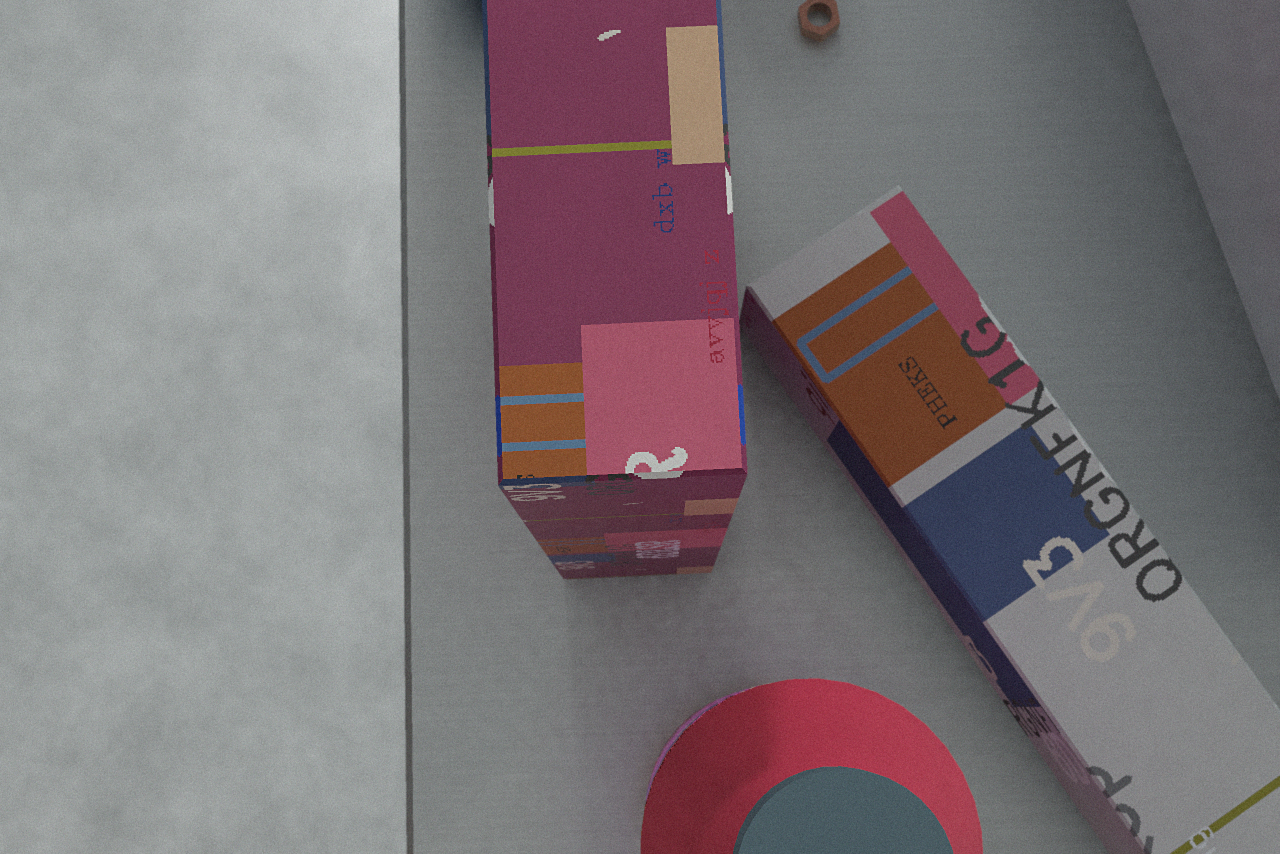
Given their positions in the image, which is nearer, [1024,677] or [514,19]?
[514,19]

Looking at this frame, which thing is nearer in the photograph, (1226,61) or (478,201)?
(1226,61)

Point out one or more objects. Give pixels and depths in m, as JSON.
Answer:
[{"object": "box", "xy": [614, 281], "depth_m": 0.252}]

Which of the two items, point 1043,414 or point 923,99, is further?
point 923,99

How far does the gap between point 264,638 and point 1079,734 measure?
865 mm

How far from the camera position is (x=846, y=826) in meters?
0.237

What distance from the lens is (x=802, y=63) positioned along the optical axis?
44.2 cm

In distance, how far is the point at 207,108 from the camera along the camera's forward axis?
122.6cm

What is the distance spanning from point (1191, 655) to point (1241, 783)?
2.9cm

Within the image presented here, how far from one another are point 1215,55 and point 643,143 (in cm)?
20.2

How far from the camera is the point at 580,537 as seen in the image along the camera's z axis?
1.065 ft

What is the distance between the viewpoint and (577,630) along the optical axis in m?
0.419

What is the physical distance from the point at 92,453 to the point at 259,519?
4.86 inches

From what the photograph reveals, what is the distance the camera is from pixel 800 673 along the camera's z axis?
41.7 centimetres

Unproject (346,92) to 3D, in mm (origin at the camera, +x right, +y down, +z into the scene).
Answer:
(-205, -234, 1227)

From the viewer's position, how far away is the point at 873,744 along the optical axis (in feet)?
0.891

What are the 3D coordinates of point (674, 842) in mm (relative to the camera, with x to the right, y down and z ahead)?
(5, 66, 277)

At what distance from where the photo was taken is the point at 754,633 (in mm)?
419
